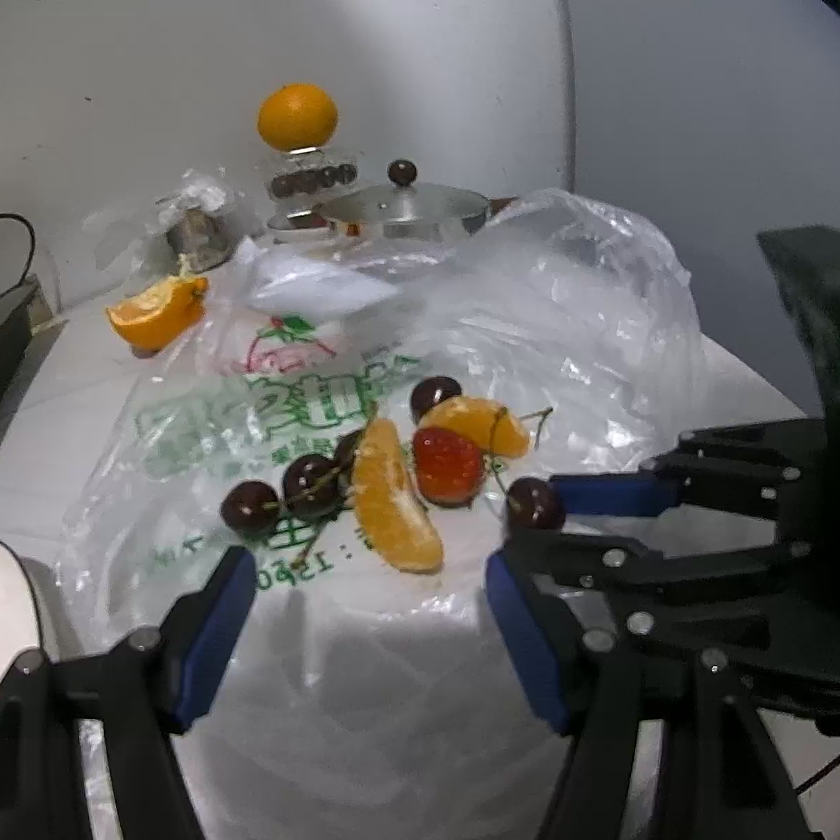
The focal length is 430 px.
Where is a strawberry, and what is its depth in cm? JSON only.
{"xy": [448, 462], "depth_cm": 17.2}
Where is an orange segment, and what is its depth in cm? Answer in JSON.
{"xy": [395, 521], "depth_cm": 16.3}
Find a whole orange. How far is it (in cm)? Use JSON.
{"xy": [298, 117], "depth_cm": 35.9}
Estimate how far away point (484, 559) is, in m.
0.168
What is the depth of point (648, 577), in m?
0.096
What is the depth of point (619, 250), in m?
0.170
